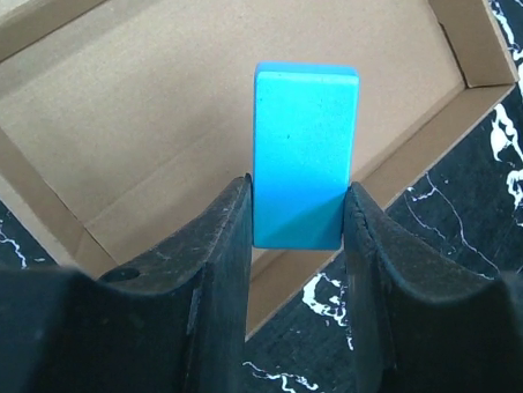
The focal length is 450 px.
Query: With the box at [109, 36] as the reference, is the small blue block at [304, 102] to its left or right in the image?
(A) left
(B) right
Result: B
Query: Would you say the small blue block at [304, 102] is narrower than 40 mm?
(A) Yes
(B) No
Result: A
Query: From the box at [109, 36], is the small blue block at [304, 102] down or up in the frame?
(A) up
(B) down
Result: B
